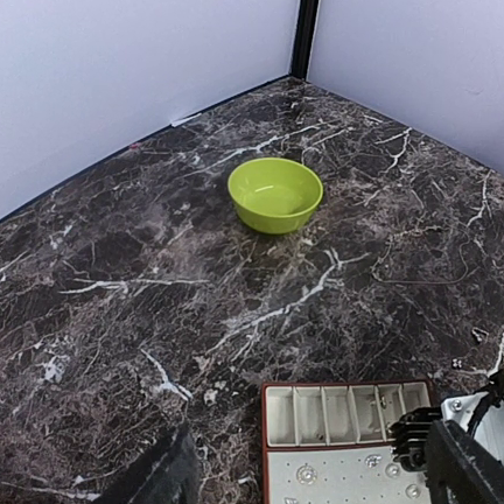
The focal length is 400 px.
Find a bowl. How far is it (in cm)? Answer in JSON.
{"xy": [275, 191], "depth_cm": 52.1}
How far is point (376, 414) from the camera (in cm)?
33.0
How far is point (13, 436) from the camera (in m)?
0.262
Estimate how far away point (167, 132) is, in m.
0.625
